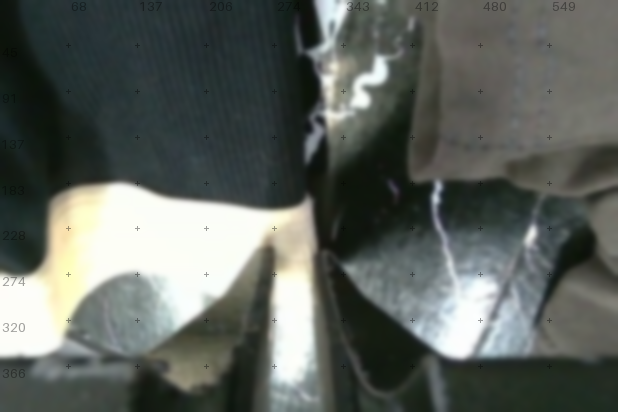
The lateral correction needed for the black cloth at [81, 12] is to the left.
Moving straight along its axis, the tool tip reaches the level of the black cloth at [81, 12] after 1.1 inches.
